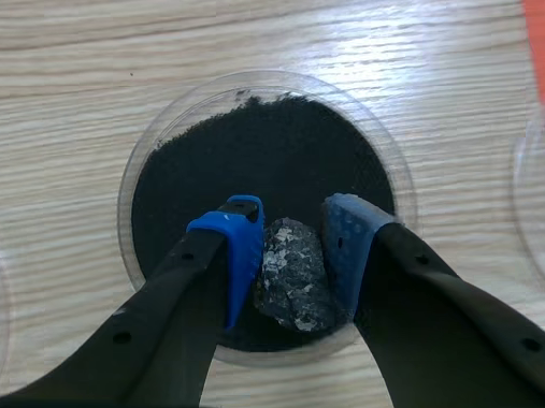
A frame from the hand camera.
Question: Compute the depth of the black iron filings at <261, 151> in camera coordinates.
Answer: 14.2 centimeters

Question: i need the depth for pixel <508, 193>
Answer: 15.0 centimeters

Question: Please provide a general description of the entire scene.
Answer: A gripper with two dark fingers and blue tips is positioned around a dark, rough, rock-like object. Beneath it is a clear round dish containing a fine black material, resting on a surface with a light wood-grain pattern. Parts of other transparent objects and a reddish-orange item are visible near the edges.

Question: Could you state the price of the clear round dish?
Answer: The photo cannot show that.

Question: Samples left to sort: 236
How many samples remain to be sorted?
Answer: 236 samples

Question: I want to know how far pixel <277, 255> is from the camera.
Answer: 14.9 centimeters

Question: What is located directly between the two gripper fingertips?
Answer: A dark, rock-like lump

